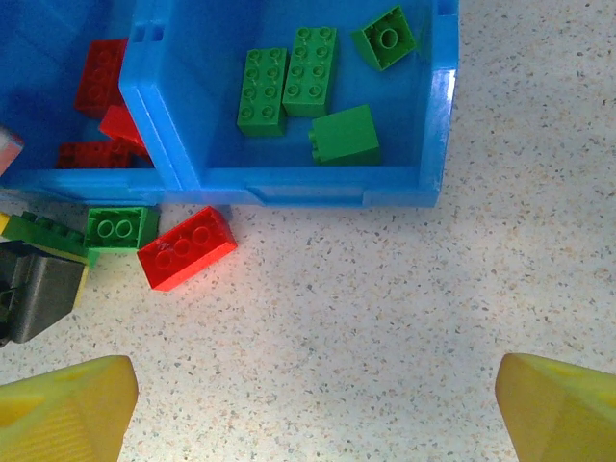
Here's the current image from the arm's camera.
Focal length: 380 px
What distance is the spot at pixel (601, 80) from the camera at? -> 251 millimeters
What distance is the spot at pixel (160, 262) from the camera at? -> 264 millimeters
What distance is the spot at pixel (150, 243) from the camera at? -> 266 millimeters
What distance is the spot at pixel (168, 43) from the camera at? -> 193 millimeters
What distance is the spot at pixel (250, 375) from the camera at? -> 256 millimeters
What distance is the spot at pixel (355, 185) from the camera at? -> 212 millimeters
